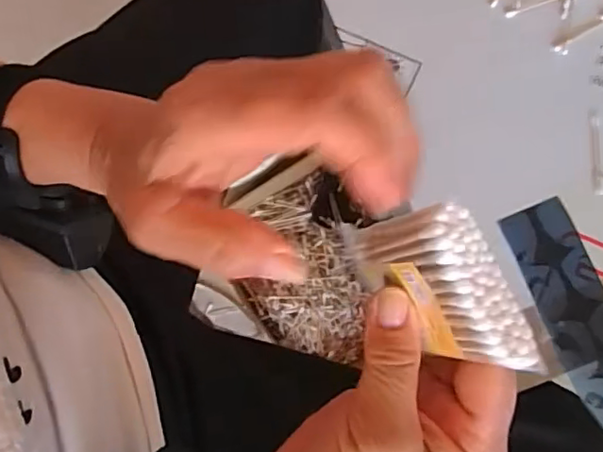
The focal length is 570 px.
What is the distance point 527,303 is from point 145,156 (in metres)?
0.355

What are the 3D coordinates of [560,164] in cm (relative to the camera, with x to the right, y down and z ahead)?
(22.5, -5.3, 47.9)

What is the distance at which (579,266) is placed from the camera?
0.458 metres

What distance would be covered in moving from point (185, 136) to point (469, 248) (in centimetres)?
9.9

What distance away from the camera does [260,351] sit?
16.94 inches

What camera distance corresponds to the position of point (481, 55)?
0.507 metres

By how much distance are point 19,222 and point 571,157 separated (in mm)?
424

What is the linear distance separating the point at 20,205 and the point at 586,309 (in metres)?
0.409

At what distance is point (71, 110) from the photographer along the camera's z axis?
0.829ft

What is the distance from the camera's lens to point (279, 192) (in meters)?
0.927

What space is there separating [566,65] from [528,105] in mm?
52

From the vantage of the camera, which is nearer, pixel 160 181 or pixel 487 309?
pixel 487 309

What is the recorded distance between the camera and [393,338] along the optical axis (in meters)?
0.213

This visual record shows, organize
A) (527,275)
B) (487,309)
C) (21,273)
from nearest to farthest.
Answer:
(487,309) < (21,273) < (527,275)

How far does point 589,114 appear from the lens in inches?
19.26

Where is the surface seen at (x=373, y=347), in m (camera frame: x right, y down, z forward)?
(0.027, 0.046, 0.213)

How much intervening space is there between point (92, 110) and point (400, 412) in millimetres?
179

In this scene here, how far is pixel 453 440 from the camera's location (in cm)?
20.9

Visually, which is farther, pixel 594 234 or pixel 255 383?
pixel 594 234

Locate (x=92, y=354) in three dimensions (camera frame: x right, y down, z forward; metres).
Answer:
(-0.106, 0.065, 0.299)

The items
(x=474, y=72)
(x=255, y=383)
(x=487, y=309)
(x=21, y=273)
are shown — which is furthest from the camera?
(x=474, y=72)

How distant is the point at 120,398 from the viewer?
0.302 metres

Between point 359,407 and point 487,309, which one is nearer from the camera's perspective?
point 487,309
